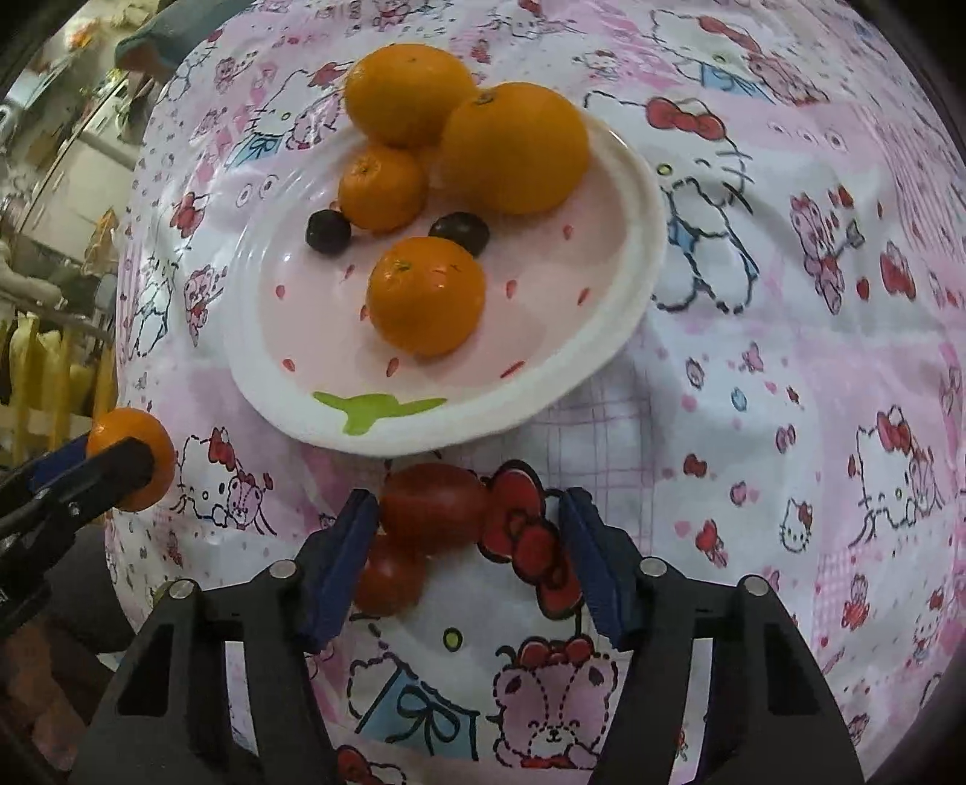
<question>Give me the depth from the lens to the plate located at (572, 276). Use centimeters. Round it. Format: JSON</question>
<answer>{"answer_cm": 13}</answer>
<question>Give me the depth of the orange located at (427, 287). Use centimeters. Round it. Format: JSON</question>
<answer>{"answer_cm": 11}</answer>
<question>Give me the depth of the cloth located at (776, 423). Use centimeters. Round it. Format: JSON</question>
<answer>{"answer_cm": 9}</answer>
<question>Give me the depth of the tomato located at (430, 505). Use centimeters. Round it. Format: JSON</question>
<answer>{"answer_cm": 12}</answer>
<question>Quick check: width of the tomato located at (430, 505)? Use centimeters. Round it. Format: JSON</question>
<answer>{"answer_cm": 3}</answer>
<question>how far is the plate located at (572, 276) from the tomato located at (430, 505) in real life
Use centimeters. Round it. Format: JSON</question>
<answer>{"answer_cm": 10}</answer>
